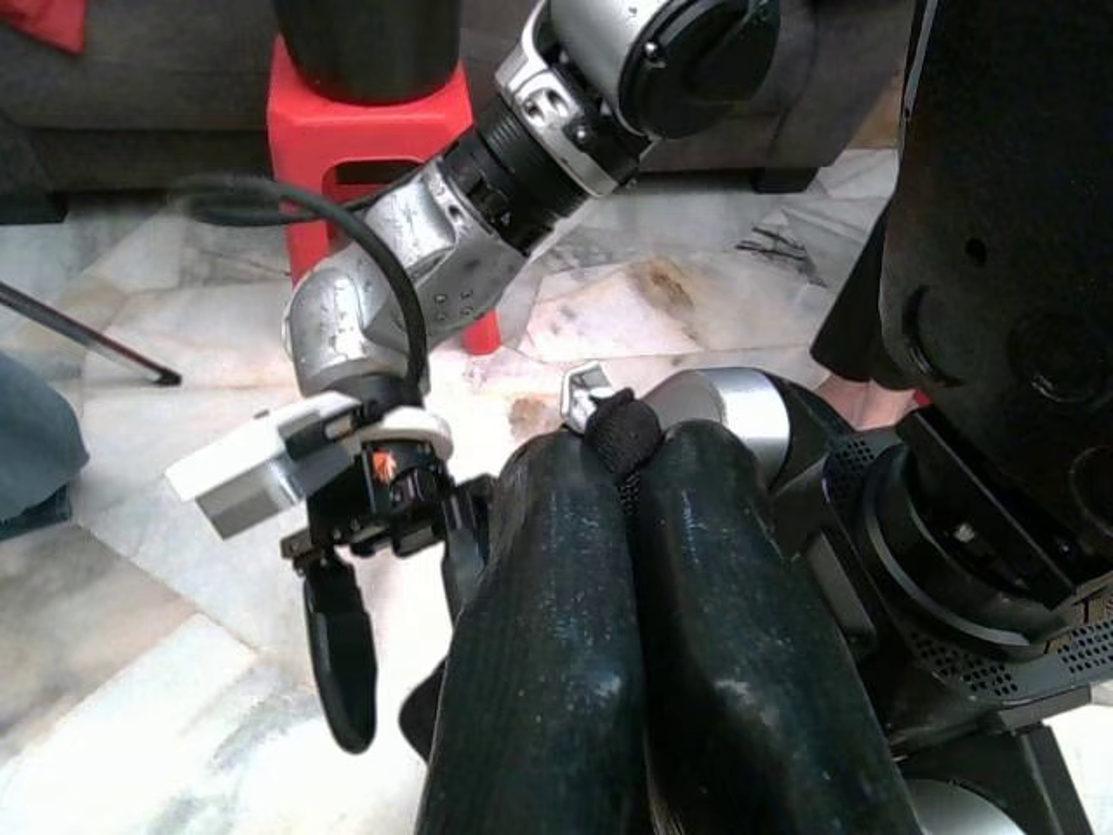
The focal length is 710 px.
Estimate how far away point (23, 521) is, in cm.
91.9
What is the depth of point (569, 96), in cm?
26.5
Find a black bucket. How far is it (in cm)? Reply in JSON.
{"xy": [357, 51], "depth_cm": 85.8}
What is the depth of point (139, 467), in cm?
104.2
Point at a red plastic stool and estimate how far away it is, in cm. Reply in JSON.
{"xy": [319, 134], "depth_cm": 91.3}
